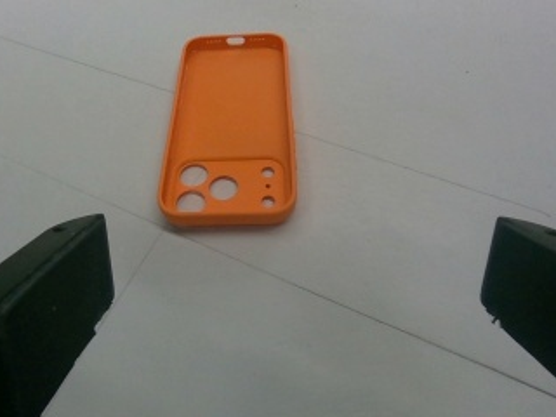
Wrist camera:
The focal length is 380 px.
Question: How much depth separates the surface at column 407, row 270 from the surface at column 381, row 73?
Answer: 2.8 inches

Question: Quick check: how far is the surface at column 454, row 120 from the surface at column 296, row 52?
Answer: 4.7 inches

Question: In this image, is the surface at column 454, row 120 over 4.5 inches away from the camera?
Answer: yes

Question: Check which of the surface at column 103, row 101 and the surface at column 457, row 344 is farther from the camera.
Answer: the surface at column 103, row 101

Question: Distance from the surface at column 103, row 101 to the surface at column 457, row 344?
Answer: 10.1 inches

